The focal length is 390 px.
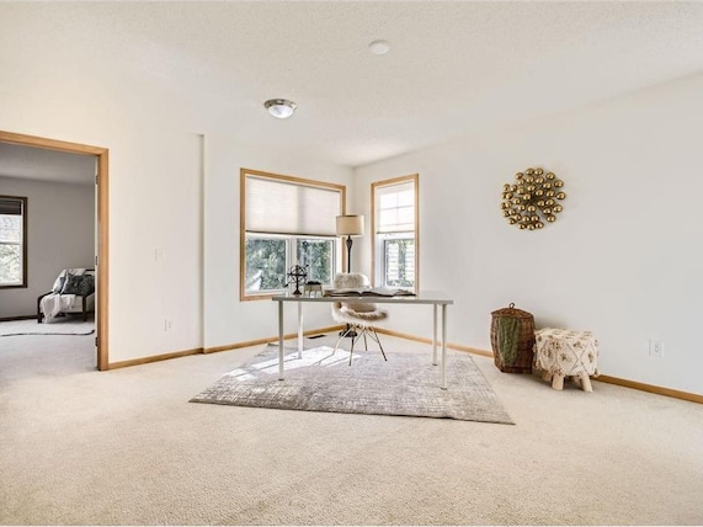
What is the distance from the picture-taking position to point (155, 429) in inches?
92.3

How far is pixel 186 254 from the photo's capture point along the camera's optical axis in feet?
13.4

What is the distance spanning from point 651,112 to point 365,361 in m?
3.13

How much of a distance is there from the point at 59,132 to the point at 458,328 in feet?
14.0

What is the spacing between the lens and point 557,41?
237 centimetres

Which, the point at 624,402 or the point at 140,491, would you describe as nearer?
the point at 140,491

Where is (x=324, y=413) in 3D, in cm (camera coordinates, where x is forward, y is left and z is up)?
(264, 19, -101)

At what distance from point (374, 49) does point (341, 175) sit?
3075 millimetres

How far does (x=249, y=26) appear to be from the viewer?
218 centimetres

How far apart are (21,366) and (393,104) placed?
4199 mm

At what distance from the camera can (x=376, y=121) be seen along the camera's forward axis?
378cm

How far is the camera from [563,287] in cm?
360

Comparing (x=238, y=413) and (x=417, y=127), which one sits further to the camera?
(x=417, y=127)

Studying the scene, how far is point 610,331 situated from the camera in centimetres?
332

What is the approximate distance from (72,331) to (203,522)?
197 inches

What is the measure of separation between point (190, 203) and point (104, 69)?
1.62 m

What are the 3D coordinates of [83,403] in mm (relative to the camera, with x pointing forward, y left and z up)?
(2730, 1909, -992)

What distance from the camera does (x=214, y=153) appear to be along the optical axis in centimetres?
424

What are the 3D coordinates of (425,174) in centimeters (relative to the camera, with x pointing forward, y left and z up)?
(472, -88, 107)

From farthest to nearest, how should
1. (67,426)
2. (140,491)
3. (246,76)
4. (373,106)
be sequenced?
(373,106), (246,76), (67,426), (140,491)

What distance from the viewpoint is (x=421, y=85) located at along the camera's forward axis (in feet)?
9.80

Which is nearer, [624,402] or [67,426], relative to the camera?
[67,426]

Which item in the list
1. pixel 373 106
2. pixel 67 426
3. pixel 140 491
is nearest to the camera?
pixel 140 491
